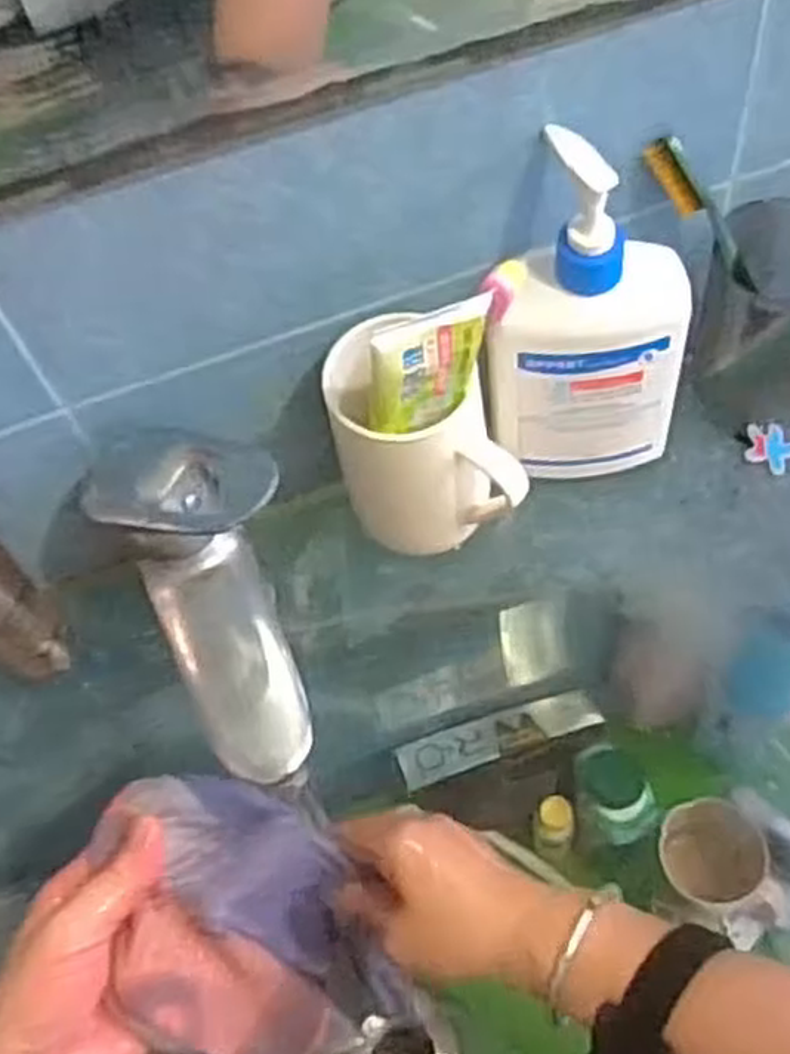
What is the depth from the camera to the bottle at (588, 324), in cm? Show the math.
Edge pixels: (571, 128), (571, 480)
Actual span parallel to the image plane: about 16.7 cm
Span in the image = 480 - 128 = 352 px
Focal length: about 1060 px
Depth = focal length * actual span / span in the image = 1060 * 16.7 / 352 = 50.3 cm
